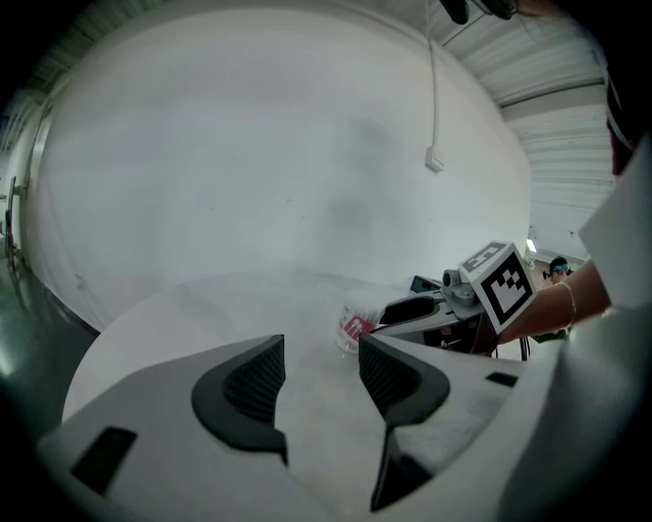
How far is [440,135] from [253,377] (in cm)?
99.5

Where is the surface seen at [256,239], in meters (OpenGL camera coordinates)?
(-0.222, 0.069, -0.459)

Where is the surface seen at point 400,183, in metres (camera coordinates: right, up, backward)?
(0.287, 0.301, -0.523)

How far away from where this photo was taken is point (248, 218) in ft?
1.442

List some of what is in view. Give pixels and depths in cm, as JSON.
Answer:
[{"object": "container", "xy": [355, 325], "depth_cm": 18.4}]

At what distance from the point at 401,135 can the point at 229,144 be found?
24.81 inches

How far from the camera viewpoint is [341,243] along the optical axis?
527 mm

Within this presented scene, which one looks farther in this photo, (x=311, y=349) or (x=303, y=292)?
(x=303, y=292)

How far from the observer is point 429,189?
0.556 m

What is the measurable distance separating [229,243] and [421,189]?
75.2cm

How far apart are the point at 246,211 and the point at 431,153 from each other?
75.0cm

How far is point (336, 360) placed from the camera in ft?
0.590

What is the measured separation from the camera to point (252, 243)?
459mm

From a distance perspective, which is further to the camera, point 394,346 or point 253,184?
point 253,184

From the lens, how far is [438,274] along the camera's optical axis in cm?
67.9

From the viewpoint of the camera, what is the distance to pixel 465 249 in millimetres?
693

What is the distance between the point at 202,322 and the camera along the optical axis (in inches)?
6.72

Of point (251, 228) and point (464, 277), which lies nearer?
point (464, 277)
